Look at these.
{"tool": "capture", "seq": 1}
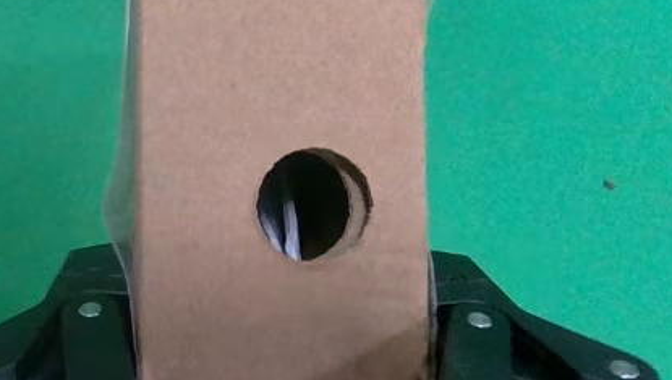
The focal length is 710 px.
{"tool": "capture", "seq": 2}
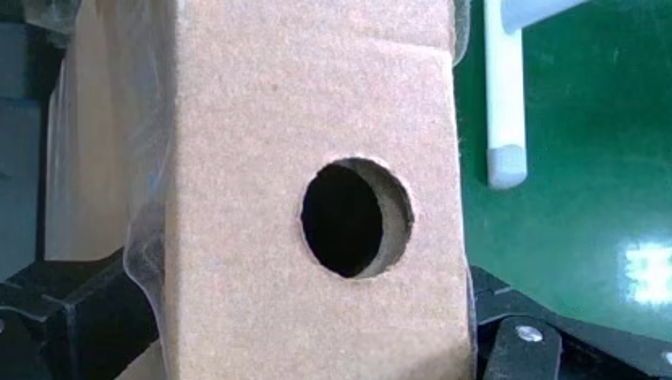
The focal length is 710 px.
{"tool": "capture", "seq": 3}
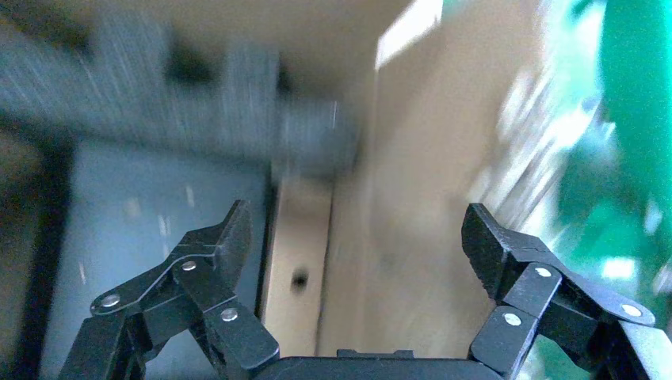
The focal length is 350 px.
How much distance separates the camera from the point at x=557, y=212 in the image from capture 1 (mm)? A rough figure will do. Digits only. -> 378
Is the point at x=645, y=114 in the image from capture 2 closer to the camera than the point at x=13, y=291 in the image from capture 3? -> No
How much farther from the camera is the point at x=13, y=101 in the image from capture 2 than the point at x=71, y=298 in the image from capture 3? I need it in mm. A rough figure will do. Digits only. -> 62
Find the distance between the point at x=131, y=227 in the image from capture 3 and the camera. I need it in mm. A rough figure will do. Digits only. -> 323
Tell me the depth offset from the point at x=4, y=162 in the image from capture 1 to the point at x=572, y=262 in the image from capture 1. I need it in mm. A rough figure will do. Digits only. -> 58
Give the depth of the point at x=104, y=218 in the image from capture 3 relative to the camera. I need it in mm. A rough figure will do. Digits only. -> 316
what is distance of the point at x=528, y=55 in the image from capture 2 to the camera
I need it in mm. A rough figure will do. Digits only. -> 1253
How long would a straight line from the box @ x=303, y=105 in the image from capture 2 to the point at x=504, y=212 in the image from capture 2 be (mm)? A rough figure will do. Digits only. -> 1157
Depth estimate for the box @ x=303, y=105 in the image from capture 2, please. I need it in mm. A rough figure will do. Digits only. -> 110
